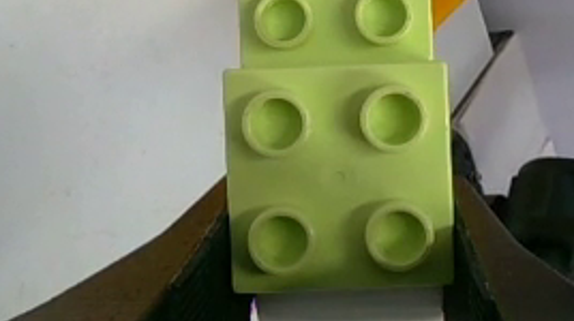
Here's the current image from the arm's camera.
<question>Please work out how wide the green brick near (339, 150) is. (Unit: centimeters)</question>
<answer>3.2 cm</answer>
